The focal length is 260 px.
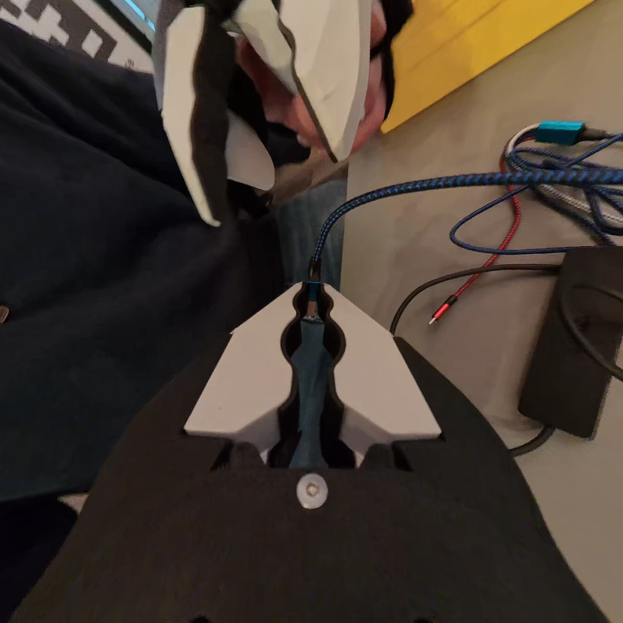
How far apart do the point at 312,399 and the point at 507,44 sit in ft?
1.39

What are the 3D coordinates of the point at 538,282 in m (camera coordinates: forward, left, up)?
(0.180, -0.156, 0.020)

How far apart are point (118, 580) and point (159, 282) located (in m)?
0.26

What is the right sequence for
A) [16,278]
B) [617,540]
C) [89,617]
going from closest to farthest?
1. [89,617]
2. [617,540]
3. [16,278]

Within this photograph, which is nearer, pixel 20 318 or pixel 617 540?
pixel 617 540

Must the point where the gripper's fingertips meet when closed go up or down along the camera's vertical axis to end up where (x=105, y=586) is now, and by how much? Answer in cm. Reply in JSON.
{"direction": "down", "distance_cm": 5.6}

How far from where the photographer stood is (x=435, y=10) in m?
0.24

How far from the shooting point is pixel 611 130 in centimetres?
18.5

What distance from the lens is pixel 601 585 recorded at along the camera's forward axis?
0.12 m

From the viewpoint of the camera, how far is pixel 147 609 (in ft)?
0.12

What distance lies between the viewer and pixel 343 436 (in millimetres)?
73

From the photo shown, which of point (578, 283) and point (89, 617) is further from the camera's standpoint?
point (578, 283)

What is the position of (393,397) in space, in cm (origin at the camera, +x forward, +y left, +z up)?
(7.2, -2.3, -2.4)

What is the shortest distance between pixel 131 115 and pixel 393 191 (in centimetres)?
33.1

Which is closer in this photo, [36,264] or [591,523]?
[591,523]

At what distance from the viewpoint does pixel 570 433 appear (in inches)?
5.38

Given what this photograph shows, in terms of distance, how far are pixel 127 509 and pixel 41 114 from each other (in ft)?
1.15

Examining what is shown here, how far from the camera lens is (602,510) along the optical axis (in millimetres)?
128

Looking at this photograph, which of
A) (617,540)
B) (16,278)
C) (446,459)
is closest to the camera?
(446,459)

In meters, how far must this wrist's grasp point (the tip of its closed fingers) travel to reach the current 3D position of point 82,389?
0.21

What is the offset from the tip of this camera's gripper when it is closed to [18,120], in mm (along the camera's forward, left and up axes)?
(60, 238, 140)

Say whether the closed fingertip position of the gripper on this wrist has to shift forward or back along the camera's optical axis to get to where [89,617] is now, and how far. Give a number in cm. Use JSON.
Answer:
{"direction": "back", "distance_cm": 11.6}

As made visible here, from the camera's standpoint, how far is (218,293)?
28.7 cm

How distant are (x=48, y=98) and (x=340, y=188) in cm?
32.7

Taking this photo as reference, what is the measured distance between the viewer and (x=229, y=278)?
0.981 feet

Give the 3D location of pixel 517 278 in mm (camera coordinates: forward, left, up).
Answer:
(189, -149, 24)

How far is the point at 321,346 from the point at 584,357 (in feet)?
0.78
